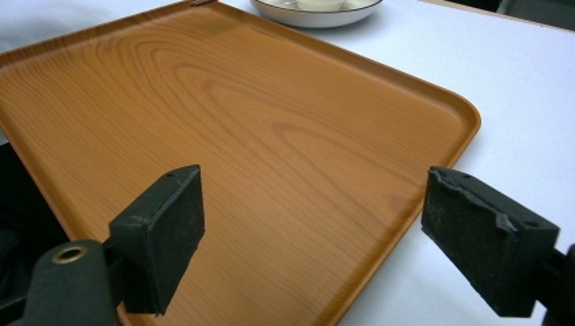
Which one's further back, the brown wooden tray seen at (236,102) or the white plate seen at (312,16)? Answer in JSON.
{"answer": "white plate"}

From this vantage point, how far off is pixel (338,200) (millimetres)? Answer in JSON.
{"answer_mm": 178}

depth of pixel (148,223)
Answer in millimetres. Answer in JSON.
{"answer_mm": 65}

